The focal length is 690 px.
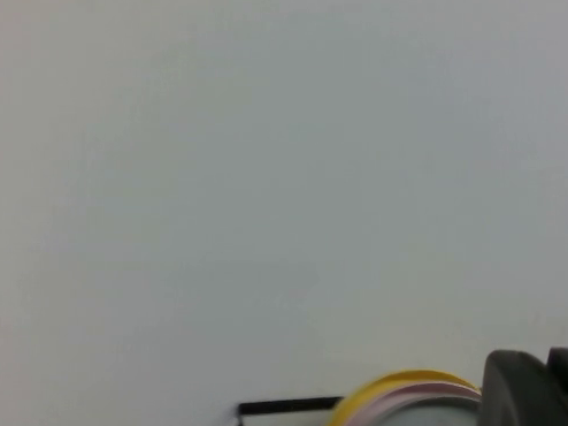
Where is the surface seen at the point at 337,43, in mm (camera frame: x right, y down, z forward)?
(49, -156, 645)

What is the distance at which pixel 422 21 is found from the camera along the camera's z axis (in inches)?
25.58

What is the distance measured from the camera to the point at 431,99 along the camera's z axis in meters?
0.672

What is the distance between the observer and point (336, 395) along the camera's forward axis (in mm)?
747

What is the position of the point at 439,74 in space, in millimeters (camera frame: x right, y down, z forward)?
(147, -131, 666)

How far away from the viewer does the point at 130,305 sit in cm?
68.4

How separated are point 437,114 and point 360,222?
0.128 meters

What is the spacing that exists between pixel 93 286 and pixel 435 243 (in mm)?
345

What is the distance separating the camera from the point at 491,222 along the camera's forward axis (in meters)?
0.717

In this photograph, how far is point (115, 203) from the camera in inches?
25.79

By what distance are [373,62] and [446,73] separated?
72 millimetres

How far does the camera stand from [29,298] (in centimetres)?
66.8

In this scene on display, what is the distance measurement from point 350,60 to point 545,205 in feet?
0.836

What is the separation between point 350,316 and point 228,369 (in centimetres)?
13.8

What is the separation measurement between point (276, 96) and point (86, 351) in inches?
12.40

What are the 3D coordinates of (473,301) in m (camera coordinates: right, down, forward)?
(0.199, 0.093, 0.739)

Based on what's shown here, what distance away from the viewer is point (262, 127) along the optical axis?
0.656m

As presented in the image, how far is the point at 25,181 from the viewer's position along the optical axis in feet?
2.093
